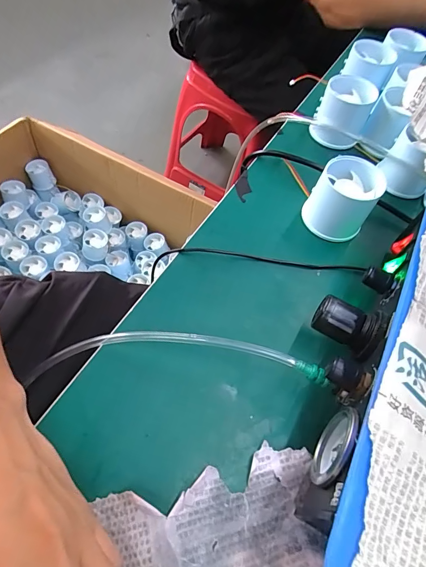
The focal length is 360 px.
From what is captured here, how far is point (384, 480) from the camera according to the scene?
0.138 meters

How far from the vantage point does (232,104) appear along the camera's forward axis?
916 millimetres

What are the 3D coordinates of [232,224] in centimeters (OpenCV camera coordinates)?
(1.8, -5.4, 32.8)

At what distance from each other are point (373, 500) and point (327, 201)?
22.9 centimetres

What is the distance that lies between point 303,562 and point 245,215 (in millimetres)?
257

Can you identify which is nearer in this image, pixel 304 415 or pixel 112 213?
pixel 304 415

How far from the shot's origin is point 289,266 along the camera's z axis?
0.998 ft

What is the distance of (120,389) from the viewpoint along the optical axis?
0.779ft

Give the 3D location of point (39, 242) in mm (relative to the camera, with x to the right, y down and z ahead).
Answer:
(-379, -91, 779)

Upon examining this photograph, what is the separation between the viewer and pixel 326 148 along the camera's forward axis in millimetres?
391

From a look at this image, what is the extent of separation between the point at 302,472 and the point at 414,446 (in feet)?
0.297

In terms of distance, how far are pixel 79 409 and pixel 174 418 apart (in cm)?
6.1

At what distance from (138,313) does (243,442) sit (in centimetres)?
11.8

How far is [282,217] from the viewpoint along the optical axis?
0.333 meters

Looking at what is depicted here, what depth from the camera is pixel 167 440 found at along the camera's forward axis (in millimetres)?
224

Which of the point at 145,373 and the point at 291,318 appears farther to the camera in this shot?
the point at 291,318

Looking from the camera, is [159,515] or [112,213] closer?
[159,515]

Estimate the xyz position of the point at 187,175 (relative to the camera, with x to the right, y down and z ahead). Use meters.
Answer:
(-0.086, -0.367, 1.205)

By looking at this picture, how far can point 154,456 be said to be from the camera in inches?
8.57

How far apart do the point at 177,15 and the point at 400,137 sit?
0.814 metres

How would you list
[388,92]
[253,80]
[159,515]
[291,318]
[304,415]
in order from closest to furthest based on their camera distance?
[159,515] < [304,415] < [291,318] < [388,92] < [253,80]

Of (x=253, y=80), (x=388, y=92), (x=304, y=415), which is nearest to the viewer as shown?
(x=304, y=415)

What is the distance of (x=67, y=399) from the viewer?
22.9 cm
